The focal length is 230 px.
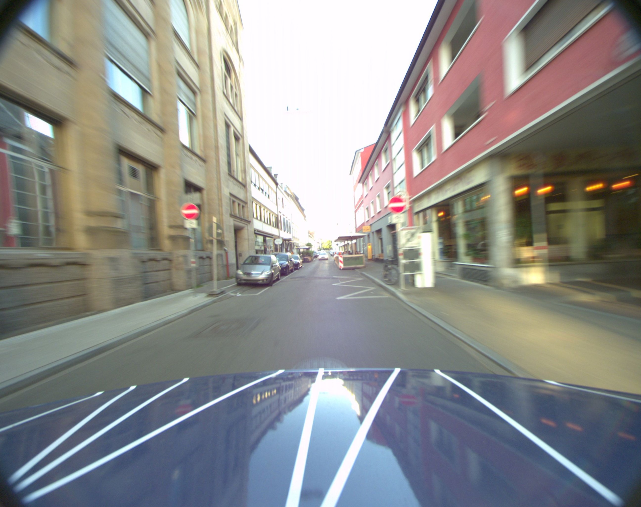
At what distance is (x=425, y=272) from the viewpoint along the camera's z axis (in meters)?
7.57

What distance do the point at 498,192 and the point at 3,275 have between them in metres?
12.0

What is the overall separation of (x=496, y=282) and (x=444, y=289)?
4.83ft

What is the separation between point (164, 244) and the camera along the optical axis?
9.69 m

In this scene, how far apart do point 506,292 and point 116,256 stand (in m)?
11.4

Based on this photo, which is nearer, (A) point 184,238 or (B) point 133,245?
(B) point 133,245

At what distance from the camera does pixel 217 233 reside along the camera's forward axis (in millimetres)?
8607

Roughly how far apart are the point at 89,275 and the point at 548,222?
63.3 feet

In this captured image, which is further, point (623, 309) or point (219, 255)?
point (219, 255)

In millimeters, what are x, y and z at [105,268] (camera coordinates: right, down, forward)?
(-6134, 363, 6377)

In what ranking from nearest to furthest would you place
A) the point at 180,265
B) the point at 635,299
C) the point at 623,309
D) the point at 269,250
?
the point at 623,309 → the point at 635,299 → the point at 180,265 → the point at 269,250

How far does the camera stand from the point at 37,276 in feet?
17.5

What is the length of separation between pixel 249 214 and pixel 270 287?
31.7 ft

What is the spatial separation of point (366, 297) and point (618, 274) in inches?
274

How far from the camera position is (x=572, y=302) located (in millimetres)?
5116

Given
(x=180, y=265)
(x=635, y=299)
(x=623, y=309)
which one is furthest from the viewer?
(x=180, y=265)

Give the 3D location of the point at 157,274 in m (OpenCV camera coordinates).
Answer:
(-6.61, 0.74, 9.05)

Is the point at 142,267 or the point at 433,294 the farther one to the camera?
the point at 142,267

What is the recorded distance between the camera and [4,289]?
187 inches

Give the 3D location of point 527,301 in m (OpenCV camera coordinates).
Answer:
(5.18, 1.13, 5.66)

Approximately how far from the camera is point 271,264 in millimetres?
11802

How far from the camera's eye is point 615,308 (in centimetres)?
472

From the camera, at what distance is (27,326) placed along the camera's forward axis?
16.6 ft
